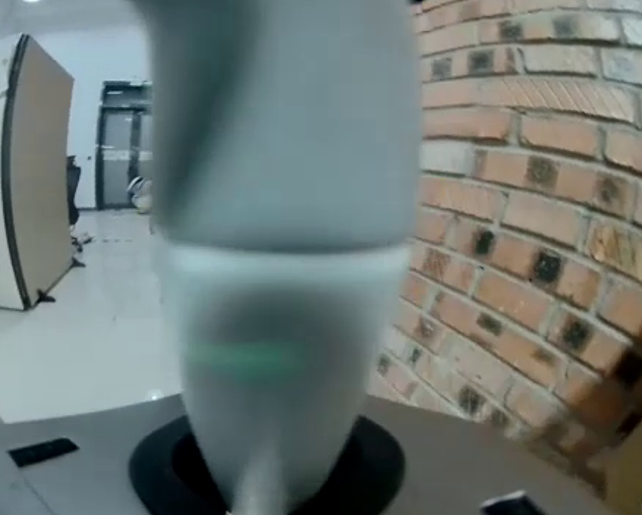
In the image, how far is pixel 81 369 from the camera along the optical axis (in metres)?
0.575

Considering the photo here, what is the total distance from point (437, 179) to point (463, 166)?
5.0cm

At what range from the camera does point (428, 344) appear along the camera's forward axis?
1.228ft

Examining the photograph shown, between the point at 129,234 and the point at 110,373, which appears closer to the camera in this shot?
the point at 110,373

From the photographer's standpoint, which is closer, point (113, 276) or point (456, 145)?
point (456, 145)

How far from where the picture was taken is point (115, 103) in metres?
3.099

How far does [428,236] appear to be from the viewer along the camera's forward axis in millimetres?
383

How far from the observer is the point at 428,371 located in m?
0.368

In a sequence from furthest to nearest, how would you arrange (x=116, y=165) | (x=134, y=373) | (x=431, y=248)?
(x=116, y=165), (x=134, y=373), (x=431, y=248)

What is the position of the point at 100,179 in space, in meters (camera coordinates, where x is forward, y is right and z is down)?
(3.366, -4.905, -1.909)

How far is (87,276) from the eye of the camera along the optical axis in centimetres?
124.2

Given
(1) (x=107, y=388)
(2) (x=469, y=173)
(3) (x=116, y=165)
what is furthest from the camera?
(3) (x=116, y=165)

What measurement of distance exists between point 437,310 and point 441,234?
12.8 cm

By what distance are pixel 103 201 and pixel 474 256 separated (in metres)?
6.289

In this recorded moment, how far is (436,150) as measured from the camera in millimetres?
359

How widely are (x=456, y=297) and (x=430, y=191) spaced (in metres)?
0.181

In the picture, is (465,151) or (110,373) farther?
(110,373)

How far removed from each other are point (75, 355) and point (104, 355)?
16.8 cm

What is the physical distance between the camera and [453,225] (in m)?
0.346

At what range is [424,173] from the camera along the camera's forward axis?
0.382 metres

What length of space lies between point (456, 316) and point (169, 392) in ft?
3.437

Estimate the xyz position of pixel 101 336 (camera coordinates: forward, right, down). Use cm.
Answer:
(80.2, -118.6, 43.9)

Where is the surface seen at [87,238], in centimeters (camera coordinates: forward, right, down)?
(191.2, -302.8, -30.3)
